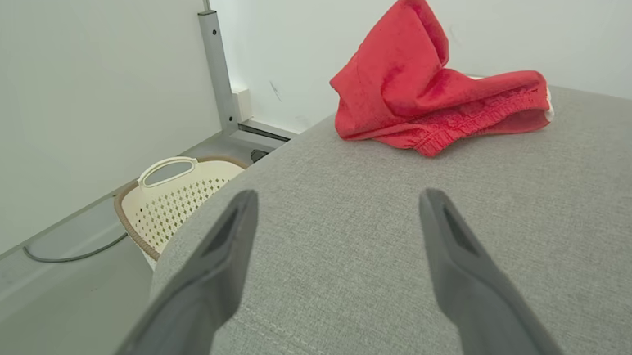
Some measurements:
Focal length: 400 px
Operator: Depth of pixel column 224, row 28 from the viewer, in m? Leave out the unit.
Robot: 1.002
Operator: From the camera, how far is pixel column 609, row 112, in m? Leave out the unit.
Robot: 0.404
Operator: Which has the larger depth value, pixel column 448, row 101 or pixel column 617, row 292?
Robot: pixel column 448, row 101
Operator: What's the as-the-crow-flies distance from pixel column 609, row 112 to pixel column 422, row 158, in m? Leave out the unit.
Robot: 0.225
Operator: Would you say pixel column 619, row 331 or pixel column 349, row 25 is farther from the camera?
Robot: pixel column 349, row 25
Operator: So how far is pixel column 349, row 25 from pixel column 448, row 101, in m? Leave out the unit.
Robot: 0.536
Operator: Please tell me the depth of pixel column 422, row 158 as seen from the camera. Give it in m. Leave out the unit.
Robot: 0.355
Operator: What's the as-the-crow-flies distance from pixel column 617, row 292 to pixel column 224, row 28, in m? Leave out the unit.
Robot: 0.980
